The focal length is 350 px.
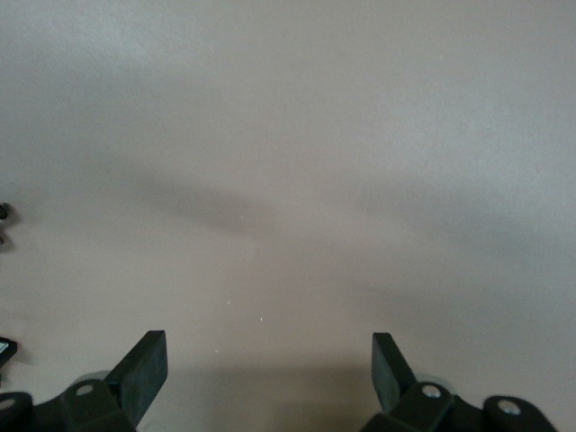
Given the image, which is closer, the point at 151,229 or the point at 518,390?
the point at 151,229

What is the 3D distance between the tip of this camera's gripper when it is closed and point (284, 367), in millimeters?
212

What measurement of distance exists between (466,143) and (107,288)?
35.1 centimetres

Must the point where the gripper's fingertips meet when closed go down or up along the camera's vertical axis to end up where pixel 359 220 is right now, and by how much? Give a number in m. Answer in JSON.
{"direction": "up", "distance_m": 0.062}

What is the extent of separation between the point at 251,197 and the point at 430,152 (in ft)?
0.517

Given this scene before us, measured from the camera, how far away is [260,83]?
0.279m

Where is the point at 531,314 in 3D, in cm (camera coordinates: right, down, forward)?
(23.6, 9.3, 33.8)

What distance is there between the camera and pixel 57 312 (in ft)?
1.111

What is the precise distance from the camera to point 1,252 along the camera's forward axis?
0.321 metres

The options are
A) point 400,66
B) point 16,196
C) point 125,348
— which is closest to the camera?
point 400,66

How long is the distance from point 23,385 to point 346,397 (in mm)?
338

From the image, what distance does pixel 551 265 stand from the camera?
32.4 cm

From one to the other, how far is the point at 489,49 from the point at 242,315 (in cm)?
31.2

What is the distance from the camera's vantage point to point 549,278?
32.7 centimetres

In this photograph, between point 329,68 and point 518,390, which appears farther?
point 518,390

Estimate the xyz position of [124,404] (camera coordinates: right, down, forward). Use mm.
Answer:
(-55, 61, 115)

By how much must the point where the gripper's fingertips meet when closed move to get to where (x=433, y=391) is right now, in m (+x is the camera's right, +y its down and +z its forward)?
(0.053, -0.011, -0.060)

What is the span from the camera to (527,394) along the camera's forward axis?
1.199 feet

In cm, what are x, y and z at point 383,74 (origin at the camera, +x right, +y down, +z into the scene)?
(7.4, -11.6, 27.7)

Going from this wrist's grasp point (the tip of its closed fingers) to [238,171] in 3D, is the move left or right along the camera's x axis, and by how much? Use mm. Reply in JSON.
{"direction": "left", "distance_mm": 35}

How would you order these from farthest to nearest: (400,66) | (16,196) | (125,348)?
(125,348), (16,196), (400,66)

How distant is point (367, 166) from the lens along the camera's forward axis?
29.8 cm

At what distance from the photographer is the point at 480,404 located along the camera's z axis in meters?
0.369

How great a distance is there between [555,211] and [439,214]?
104mm

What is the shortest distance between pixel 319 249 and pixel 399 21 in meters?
0.196

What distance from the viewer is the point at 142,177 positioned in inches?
11.85
